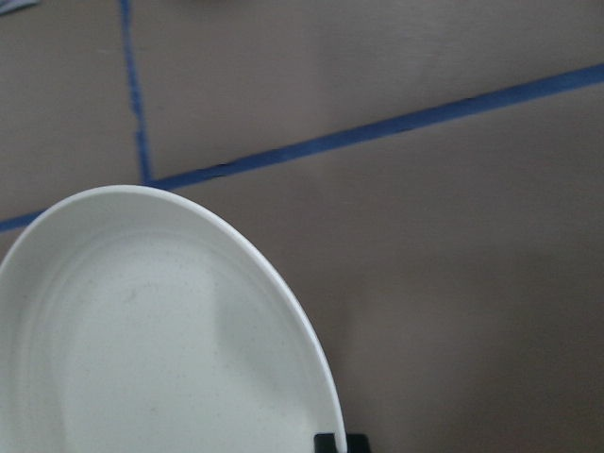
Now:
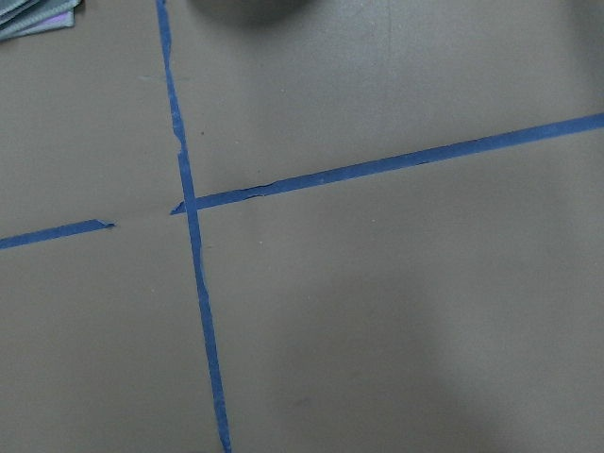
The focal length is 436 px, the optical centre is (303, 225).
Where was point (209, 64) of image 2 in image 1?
[168, 31]
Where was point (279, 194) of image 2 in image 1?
[241, 174]
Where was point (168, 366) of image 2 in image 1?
hidden
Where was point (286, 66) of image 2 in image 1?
[249, 26]
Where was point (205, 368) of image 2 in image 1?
hidden
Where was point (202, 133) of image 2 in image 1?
[160, 108]
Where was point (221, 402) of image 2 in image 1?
hidden
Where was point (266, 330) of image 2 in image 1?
hidden
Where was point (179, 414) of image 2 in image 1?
hidden
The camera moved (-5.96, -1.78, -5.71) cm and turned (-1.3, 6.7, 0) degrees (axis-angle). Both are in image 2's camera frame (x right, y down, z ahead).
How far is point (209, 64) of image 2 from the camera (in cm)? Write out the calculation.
Same point in image 1: (168, 31)
Lens distortion: small
With the camera's turn undone = (168, 31) rotated by (1.3, -6.7, 0) degrees = (108, 10)
Parallax in x = 108 - 209 = -101 px
Pixels from centre = 108 - 303 = -195 px
Depth = (focal length * move right - pixels from centre * move ahead) / parallax = (436 * (-5.96) - (-195) * (-5.71)) / (-101) = (-2598.56 - 1113.45) / (-101) = -3712.01 / (-101) = 36.8 cm
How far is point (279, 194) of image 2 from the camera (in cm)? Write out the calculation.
Same point in image 1: (241, 174)
Lens distortion: small
With the camera's turn undone = (241, 174) rotated by (1.3, -6.7, 0) degrees = (188, 163)
Parallax in x = 188 - 279 = -91 px
Pixels from centre = 188 - 303 = -115 px
Depth = (focal length * move right - pixels from centre * move ahead) / parallax = (436 * (-5.96) - (-115) * (-5.71)) / (-91) = (-2598.56 - 656.65) / (-91) = -3255.21 / (-91) = 35.8 cm
